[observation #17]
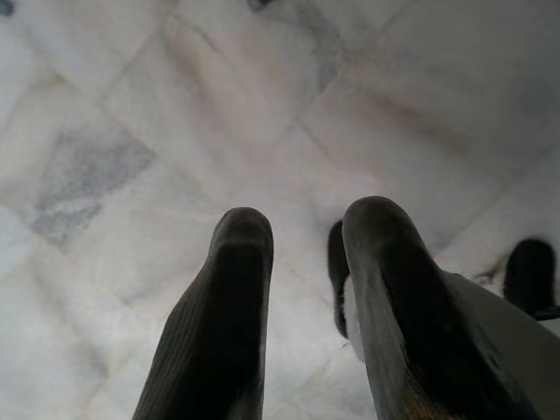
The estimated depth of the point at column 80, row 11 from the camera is 66.6 cm.
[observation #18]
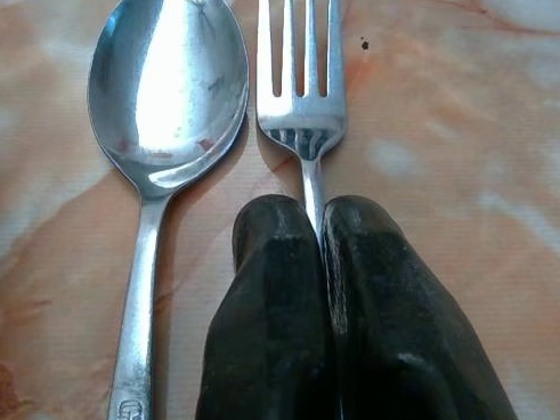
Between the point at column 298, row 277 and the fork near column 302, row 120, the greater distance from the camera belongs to the fork near column 302, row 120.
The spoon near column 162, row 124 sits 11.1 cm from the camera.
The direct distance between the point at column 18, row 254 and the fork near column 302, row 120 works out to 7.9 cm.
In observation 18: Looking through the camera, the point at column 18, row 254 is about 10.3 cm away.
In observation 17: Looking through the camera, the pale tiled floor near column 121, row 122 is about 66.4 cm away.
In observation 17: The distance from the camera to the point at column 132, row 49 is 65.9 cm.
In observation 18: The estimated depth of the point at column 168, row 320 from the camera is 9.6 cm.
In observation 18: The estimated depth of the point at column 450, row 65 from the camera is 14.1 cm.
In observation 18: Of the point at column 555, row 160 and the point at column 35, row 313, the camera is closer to the point at column 35, row 313.
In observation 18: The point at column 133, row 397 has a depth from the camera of 8.4 cm.
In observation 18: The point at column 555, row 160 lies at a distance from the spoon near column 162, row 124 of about 10.3 cm.
